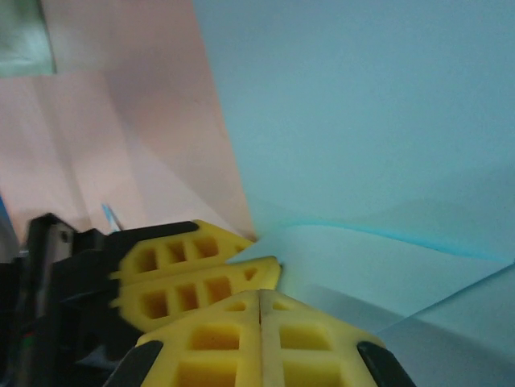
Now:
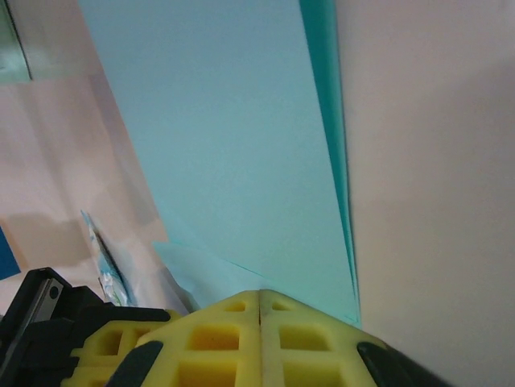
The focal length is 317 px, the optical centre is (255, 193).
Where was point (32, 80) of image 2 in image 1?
[55, 73]
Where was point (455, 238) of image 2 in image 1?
out of view
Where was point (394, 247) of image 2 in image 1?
out of view
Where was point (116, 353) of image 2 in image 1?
hidden
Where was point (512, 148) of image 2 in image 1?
out of view
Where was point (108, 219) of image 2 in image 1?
[142, 208]
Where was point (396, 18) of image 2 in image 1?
out of view
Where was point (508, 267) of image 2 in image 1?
out of view
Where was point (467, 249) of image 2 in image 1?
out of view
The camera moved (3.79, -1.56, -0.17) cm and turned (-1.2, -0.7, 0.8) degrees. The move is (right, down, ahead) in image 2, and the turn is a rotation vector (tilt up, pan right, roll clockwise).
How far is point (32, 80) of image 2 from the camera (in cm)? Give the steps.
Same point in image 1: (55, 73)
Lens distortion: small
Without the rotation = (55, 73) rotated by (1.2, 0.7, -0.8) degrees = (57, 69)
Shift in x = 57 - 32 = 25 px
Pixels from centre = 57 - 255 = -198 px
Depth = (focal length × move right - pixels from centre × move ahead) / shift = (317 × 3.79 - (-198) × (-0.17)) / 25 = (1201.43 - 33.66) / 25 = 1167.77 / 25 = 46.7 cm
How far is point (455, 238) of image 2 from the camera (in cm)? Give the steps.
Same point in image 1: out of view, so can't triangulate
Depth ≈ 4.5 cm
